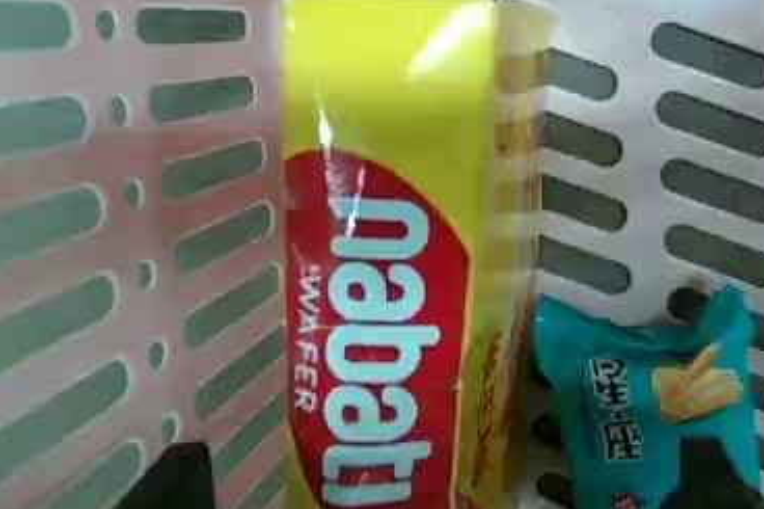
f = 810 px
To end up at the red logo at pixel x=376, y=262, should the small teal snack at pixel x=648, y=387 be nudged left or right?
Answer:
Left
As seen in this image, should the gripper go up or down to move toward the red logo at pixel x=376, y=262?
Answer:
Up
